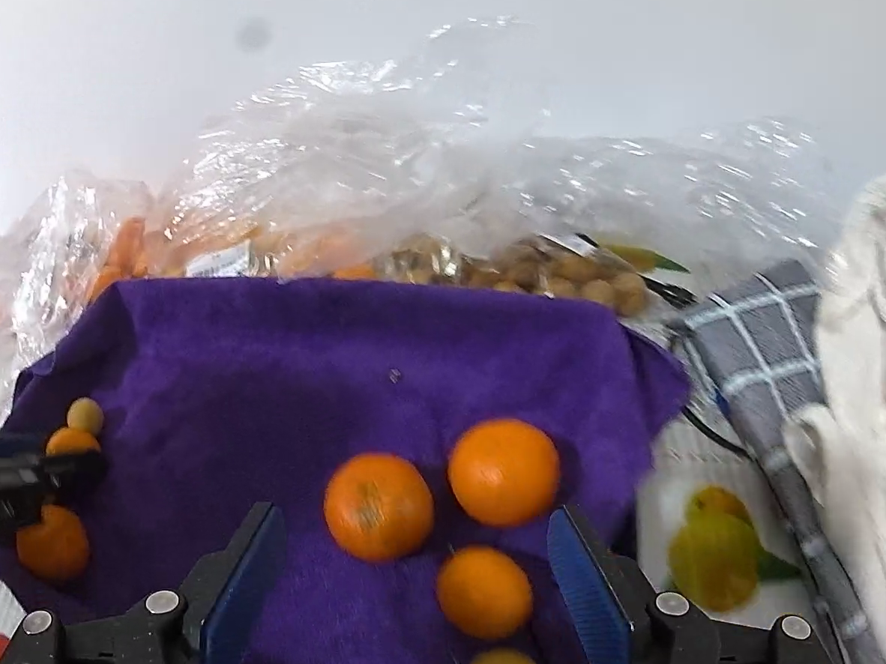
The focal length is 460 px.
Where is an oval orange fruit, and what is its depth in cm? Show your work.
Position in the image: (505, 471)
Opposite edges: (448, 473), (559, 473)
Apparent size = 559 − 448 = 111 px
True size ≈ 4.2 cm
Depth = focal length × true size / apparent size = 460 × 4.2 / 111 = 17.4 cm
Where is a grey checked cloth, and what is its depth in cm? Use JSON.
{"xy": [751, 339], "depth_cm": 19.2}
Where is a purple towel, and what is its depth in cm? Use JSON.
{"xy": [234, 393], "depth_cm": 24.0}
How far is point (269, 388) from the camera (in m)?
0.24
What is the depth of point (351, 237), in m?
0.25
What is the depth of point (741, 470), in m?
0.19
